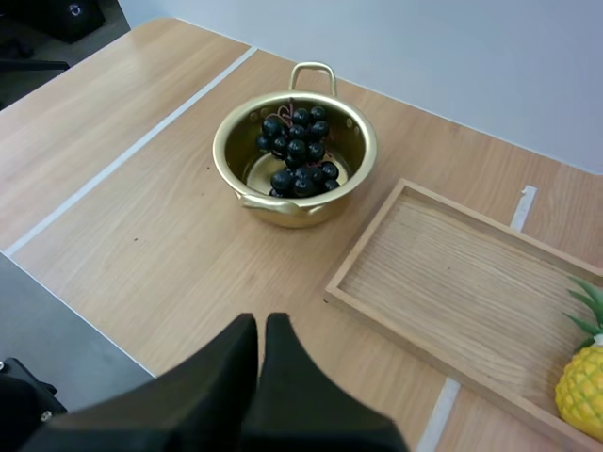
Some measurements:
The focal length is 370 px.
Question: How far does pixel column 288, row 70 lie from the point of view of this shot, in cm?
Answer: 55.3 centimetres

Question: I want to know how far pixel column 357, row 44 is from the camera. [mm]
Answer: 485 millimetres

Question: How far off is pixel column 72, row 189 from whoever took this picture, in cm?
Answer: 43.4 centimetres

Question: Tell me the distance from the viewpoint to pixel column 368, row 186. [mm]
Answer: 428 millimetres

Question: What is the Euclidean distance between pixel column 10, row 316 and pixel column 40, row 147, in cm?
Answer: 95.9 centimetres

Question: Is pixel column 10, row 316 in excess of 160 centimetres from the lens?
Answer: no

